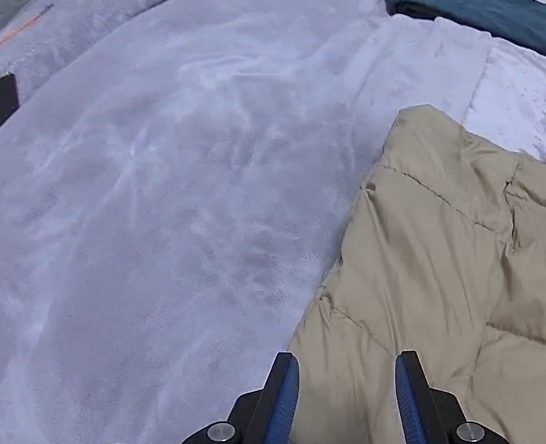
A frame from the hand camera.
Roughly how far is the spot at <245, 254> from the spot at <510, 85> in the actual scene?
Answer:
43.7 centimeters
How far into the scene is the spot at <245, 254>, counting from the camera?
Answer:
27.7 centimeters
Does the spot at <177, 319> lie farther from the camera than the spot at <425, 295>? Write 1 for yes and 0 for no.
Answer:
1
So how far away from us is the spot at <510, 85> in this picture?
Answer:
41.7 centimeters
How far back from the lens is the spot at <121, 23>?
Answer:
60.4 centimeters
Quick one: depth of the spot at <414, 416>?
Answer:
7.5 centimeters
